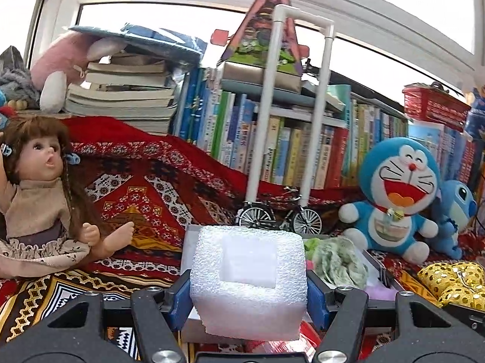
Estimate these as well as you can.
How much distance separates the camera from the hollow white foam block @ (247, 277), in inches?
5.0 inches
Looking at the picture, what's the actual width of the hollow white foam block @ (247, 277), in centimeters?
5.3 centimeters
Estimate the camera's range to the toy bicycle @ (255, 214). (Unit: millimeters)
526 millimeters
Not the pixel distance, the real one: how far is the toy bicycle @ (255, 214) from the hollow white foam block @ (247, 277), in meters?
0.401 meters
